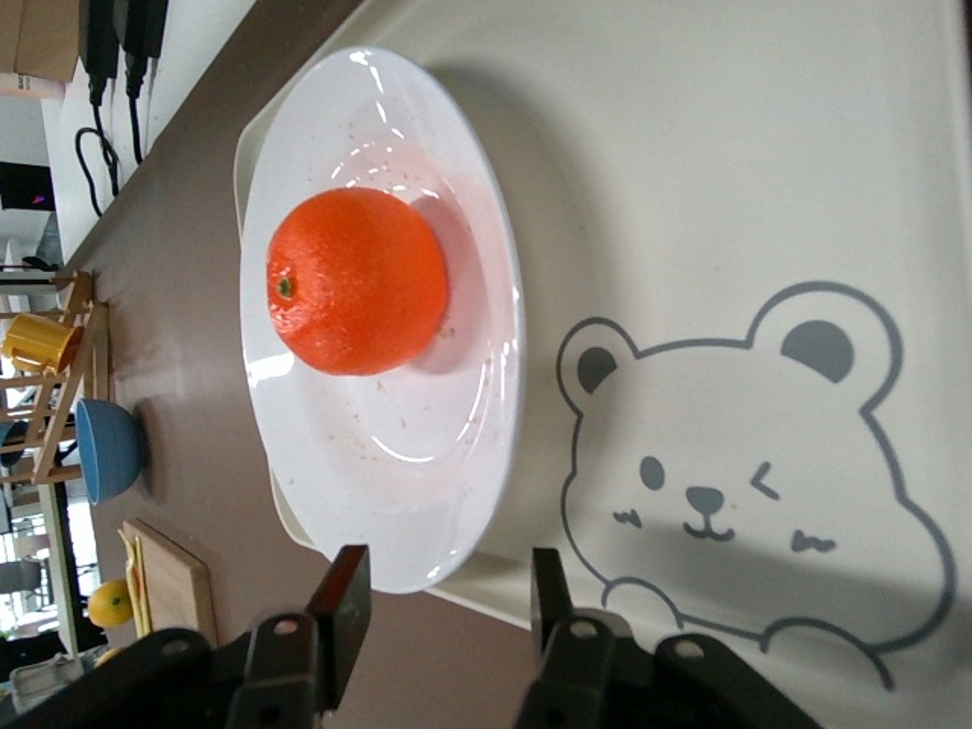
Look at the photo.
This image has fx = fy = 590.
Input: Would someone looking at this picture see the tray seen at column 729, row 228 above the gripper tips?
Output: Yes
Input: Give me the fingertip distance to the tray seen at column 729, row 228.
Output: 12.5 cm
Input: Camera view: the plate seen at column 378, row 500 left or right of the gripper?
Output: Left
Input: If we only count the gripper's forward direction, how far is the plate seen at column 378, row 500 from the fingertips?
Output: 11.6 cm
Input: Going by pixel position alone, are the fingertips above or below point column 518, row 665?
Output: Above
